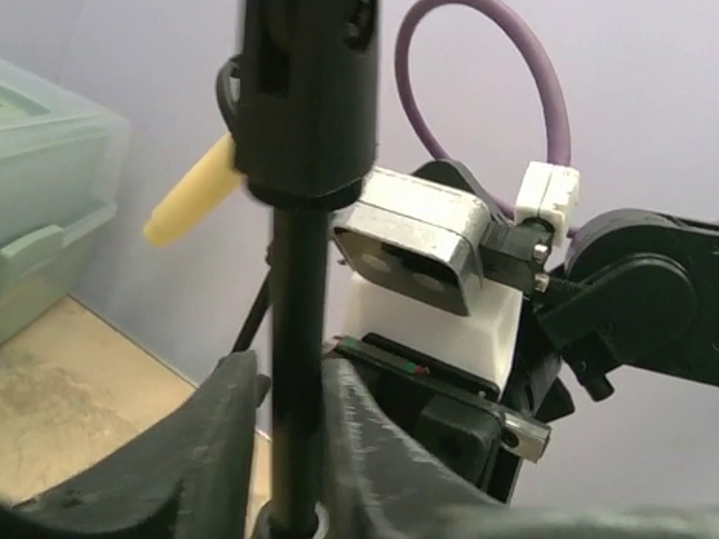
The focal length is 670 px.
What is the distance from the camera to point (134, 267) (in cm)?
77.2

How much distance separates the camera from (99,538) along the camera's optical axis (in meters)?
0.04

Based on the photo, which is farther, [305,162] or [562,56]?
[562,56]

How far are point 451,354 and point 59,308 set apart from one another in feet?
1.94

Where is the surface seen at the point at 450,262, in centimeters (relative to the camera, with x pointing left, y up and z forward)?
(-2.5, 0.2, 18.5)

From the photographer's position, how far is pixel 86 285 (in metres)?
0.80

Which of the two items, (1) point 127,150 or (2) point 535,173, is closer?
(2) point 535,173

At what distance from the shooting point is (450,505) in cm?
7.5

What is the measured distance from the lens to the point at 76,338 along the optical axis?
662 millimetres

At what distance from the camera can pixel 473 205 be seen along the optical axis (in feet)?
0.63

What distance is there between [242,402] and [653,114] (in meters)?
0.54

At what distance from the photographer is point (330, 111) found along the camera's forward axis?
10.4cm

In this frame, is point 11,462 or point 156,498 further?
point 11,462

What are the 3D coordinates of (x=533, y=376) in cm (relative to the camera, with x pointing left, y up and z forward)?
(-6.6, -4.1, 25.9)

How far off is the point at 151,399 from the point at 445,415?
49.4 centimetres

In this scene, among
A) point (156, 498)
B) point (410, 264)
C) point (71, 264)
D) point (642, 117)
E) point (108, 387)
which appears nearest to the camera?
point (156, 498)

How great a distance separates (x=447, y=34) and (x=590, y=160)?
173 mm

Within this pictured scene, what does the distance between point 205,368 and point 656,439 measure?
46.5cm

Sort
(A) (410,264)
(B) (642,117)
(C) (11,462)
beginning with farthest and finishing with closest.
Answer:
(B) (642,117), (C) (11,462), (A) (410,264)

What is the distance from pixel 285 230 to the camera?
115 mm

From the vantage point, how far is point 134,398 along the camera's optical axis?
617 millimetres

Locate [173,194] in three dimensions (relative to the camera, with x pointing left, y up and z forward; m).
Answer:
(0.140, 0.056, 0.491)

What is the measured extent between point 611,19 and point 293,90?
1.777 ft
